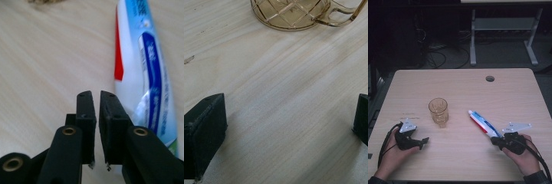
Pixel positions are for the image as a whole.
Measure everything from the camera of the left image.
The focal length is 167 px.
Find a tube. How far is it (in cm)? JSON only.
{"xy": [146, 69], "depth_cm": 13.7}
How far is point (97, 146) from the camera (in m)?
0.129
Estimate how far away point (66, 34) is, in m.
0.221
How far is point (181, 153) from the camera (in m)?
0.129
